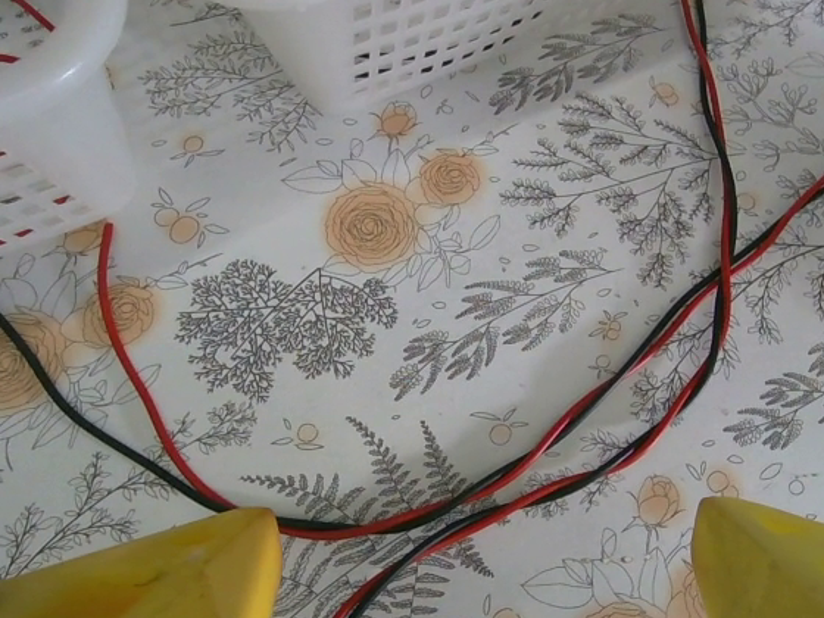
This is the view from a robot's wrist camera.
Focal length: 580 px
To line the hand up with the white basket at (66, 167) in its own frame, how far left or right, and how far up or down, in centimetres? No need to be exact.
13 centimetres to the left, 4 centimetres up
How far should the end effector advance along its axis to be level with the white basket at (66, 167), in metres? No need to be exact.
around 0.11 metres
